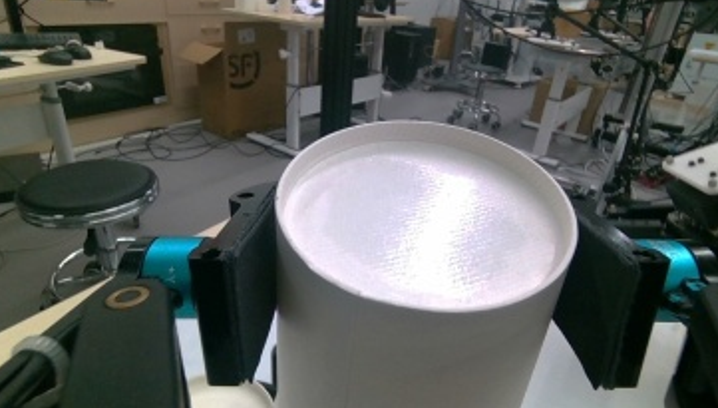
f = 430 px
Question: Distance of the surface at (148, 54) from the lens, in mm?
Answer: Looking through the camera, the surface at (148, 54) is about 2510 mm away.

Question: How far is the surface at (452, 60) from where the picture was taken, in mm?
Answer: Looking through the camera, the surface at (452, 60) is about 4525 mm away.

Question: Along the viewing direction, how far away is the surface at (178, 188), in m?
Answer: From the viewpoint of this photo, the surface at (178, 188) is 2.055 m away.

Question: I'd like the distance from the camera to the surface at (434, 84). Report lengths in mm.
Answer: The surface at (434, 84) is at a depth of 4430 mm.

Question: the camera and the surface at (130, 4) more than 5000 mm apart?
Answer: No

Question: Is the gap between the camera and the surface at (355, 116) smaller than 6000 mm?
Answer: Yes

